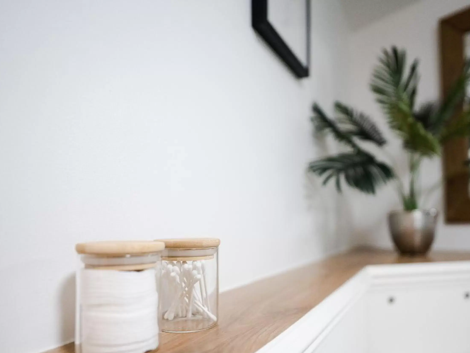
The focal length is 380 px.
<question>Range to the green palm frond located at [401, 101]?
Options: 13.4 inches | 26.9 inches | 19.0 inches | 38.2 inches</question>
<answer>38.2 inches</answer>
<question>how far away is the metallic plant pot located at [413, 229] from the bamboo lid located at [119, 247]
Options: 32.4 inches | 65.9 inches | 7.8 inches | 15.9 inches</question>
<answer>32.4 inches</answer>
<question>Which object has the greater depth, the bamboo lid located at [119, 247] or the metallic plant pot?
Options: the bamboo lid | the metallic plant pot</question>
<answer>the metallic plant pot</answer>
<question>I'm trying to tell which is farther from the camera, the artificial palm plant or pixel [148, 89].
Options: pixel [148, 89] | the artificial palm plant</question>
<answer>the artificial palm plant</answer>
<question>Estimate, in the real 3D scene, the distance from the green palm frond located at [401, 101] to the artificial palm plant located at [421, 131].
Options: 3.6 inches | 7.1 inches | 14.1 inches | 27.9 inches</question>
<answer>3.6 inches</answer>
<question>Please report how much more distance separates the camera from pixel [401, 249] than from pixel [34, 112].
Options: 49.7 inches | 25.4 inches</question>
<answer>25.4 inches</answer>
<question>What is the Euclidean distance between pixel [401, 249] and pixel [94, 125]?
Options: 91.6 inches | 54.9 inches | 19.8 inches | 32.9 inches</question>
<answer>32.9 inches</answer>
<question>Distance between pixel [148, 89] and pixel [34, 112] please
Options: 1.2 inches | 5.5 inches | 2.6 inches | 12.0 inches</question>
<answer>5.5 inches</answer>
